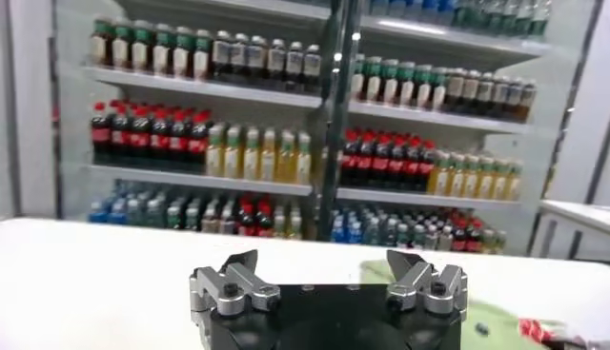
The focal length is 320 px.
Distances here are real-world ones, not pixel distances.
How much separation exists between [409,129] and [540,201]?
644mm

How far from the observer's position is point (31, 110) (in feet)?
5.428

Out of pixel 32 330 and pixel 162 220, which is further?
pixel 162 220

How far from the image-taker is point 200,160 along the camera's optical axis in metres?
1.242

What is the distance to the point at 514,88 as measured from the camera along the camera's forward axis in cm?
135.0

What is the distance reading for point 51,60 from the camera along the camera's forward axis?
976 millimetres

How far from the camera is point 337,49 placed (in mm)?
1121

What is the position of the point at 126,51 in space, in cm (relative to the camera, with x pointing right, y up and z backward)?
(-65.5, 47.0, -114.2)

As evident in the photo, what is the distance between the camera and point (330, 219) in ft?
4.085

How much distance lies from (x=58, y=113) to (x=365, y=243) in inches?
48.81

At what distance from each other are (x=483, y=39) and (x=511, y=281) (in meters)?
1.152

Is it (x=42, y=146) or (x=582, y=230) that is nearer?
(x=582, y=230)

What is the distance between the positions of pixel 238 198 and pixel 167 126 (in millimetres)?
437

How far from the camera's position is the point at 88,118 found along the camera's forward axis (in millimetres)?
1191

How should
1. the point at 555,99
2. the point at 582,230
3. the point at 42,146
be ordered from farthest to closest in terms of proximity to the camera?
1. the point at 42,146
2. the point at 555,99
3. the point at 582,230

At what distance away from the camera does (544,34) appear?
132.5 cm

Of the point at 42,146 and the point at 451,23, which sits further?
the point at 42,146

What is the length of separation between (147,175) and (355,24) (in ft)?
3.106

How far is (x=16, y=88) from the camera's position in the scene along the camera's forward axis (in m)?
1.626

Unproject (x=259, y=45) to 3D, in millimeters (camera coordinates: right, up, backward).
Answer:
(-175, 519, -1205)

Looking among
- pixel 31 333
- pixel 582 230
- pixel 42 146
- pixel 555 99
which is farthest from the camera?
pixel 42 146

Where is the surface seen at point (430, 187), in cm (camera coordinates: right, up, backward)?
(55.1, -3.4, -138.2)

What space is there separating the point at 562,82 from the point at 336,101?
0.957m
